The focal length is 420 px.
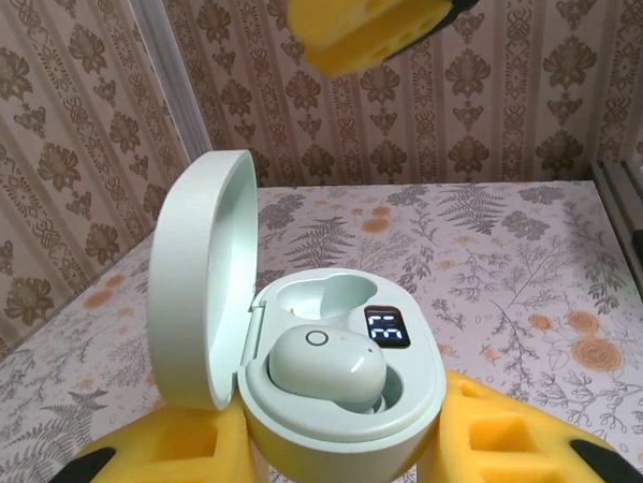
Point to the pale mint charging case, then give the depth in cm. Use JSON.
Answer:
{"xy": [340, 415], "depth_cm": 6.6}

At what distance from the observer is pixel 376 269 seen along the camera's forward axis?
1.737 ft

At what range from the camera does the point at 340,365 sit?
69mm

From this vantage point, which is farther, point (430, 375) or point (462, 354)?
point (462, 354)

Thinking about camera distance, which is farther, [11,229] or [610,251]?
[11,229]

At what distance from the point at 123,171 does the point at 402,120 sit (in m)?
0.490

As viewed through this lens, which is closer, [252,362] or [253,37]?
[252,362]

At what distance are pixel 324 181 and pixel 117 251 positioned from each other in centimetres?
40.1

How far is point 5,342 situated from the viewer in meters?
0.561

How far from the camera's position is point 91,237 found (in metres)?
0.678

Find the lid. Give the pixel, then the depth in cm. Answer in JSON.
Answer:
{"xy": [201, 286], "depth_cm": 5.5}

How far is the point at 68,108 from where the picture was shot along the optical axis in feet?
2.090

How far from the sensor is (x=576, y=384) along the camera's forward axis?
13.48 inches

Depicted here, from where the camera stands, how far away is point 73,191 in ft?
2.123

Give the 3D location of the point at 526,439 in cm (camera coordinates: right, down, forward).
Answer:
(3.2, 3.1, 6.4)

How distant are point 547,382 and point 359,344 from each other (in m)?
0.350

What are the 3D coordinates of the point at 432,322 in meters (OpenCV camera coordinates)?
(0.116, 0.085, 0.435)

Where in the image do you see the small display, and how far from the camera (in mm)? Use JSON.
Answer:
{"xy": [388, 327], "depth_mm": 88}

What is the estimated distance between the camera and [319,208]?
2.297ft

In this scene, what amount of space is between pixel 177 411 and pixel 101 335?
52.7 cm
